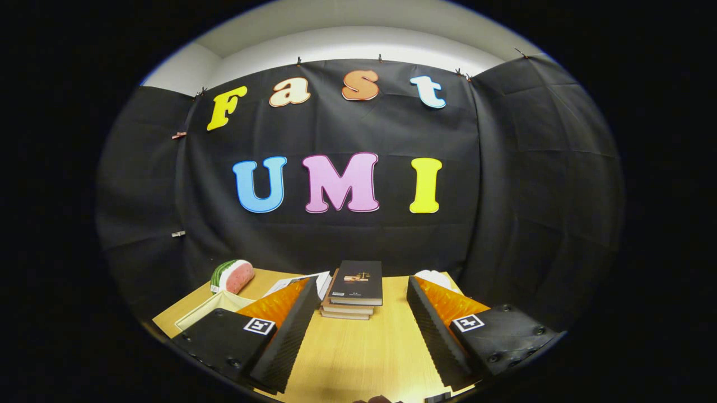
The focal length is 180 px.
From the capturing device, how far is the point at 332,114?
2.660 feet

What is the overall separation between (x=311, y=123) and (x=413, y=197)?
68.1cm

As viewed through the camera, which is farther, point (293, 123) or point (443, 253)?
point (443, 253)

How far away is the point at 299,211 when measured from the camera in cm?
88.6

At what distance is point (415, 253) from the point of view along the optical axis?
0.968 m

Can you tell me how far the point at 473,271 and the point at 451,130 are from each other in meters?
0.989

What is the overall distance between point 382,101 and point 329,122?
0.317 m

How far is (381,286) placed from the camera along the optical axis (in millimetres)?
553

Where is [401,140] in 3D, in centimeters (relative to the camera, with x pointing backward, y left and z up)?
(-86.5, -18.9, 40.1)

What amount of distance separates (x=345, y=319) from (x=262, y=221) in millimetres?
703

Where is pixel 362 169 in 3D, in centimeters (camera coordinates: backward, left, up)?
(-87.1, 1.0, 21.9)

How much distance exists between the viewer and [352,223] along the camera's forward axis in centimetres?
91.5

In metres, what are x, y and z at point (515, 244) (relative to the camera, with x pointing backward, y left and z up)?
(-0.724, -0.813, -0.224)

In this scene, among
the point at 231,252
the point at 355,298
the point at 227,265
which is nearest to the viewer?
the point at 355,298

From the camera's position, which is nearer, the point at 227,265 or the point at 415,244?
the point at 227,265

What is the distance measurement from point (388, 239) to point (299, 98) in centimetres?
100.8

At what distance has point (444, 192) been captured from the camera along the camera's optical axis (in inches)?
36.28

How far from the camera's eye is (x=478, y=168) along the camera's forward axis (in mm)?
914

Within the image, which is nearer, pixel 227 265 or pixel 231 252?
pixel 227 265

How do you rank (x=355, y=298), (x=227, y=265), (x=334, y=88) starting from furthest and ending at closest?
(x=334, y=88) > (x=227, y=265) > (x=355, y=298)

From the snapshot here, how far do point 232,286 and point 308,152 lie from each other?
0.790 m

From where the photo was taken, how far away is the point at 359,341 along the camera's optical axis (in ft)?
1.335

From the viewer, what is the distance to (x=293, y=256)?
36.26 inches
